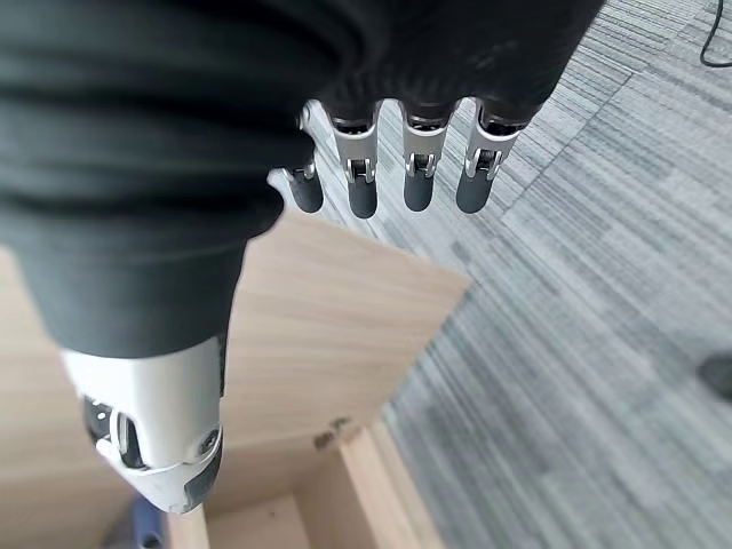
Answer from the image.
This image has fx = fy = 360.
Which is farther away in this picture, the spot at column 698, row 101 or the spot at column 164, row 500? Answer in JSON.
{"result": "spot at column 698, row 101"}
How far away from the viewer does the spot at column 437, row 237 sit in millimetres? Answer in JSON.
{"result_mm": 836}
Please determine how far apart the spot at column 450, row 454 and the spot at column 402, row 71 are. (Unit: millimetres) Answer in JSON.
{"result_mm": 778}
